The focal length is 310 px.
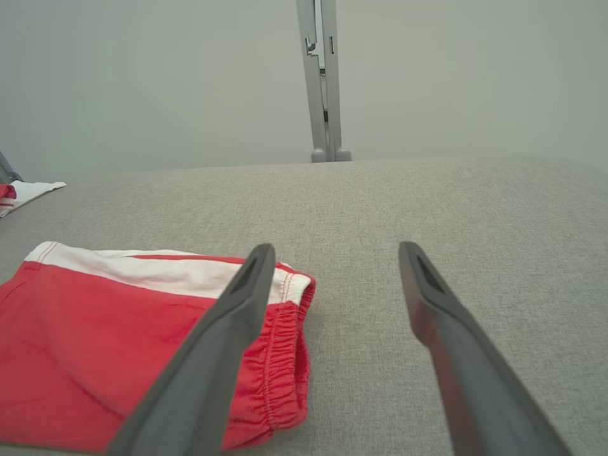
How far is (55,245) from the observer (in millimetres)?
344

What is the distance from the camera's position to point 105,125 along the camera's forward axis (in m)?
0.89

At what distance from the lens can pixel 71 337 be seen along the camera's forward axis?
23.4cm

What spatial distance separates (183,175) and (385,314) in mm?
402

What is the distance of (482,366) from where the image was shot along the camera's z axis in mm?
63

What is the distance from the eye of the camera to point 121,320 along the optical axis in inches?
9.82

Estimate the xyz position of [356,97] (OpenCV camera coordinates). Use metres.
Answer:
(0.131, -0.322, 0.763)

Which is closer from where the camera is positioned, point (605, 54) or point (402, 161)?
point (402, 161)

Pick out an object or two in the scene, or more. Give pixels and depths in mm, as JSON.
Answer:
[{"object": "elastic waistband", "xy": [287, 354], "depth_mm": 188}]

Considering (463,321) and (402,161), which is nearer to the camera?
(463,321)

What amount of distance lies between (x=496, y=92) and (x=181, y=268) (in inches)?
30.89

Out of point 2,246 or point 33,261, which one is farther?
point 2,246

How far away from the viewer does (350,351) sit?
0.754 feet

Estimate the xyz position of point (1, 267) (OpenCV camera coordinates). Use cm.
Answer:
(-33.9, 4.4, 35.9)

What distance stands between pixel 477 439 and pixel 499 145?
892 mm

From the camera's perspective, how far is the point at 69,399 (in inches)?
8.42

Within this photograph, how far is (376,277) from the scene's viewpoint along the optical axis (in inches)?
10.97

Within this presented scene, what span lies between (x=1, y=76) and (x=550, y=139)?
56.45 inches
